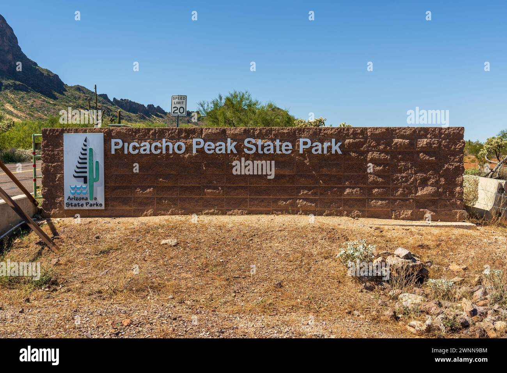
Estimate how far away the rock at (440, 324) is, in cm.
598.4
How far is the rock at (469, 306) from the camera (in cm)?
645.7
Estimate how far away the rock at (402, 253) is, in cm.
841.0
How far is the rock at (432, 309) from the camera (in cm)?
649.6
